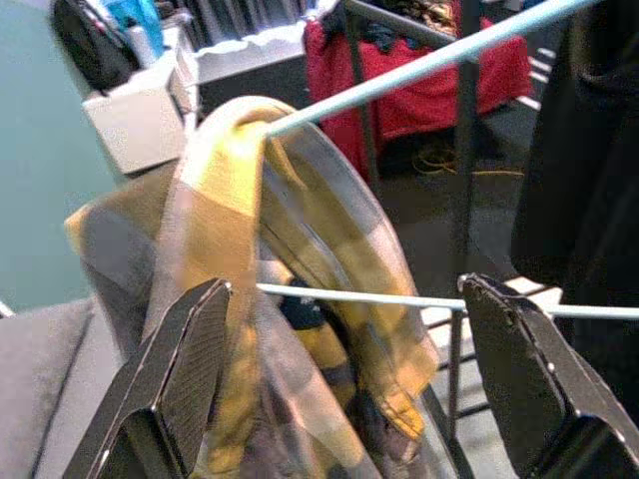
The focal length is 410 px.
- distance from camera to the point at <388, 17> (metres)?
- Looks like 0.489 m.
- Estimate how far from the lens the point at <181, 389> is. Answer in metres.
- About 0.076 m.
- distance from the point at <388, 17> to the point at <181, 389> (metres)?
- About 0.520 m.
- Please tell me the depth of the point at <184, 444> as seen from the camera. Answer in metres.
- That's 0.075 m.
